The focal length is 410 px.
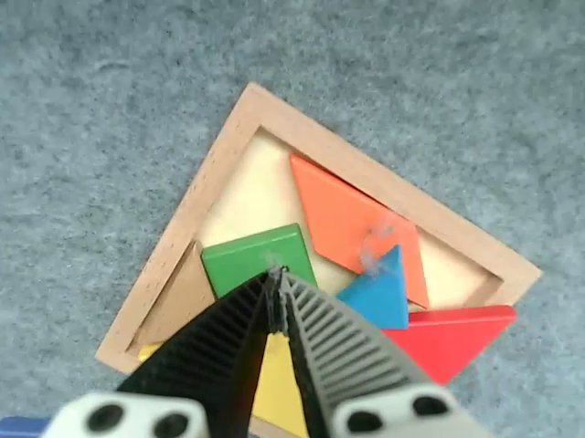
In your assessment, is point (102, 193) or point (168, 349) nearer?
point (168, 349)

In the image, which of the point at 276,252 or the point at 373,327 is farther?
the point at 276,252

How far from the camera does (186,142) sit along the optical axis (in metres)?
0.139

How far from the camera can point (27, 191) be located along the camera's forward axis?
5.70 inches

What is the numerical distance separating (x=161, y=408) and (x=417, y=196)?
99 mm

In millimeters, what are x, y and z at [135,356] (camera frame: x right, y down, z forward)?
(-60, 53, 160)

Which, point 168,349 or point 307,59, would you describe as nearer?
point 168,349

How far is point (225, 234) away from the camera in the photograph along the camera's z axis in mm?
148

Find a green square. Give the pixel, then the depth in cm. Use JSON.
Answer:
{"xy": [244, 257], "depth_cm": 14.2}

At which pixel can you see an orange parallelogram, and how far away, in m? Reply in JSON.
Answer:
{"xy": [352, 218], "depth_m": 0.139}

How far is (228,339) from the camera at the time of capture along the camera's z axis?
9.8 centimetres

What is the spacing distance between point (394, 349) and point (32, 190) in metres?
0.131

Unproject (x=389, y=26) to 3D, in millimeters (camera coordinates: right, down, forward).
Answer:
(30, -58, 125)

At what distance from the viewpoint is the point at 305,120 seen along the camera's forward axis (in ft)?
0.420

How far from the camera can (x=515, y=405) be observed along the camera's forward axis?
178 mm

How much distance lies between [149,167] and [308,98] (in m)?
0.059

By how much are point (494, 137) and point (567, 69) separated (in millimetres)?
29

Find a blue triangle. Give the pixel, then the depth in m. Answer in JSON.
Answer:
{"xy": [380, 292], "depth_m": 0.136}

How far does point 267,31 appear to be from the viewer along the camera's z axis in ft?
0.414

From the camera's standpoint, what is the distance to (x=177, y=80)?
13.1 cm
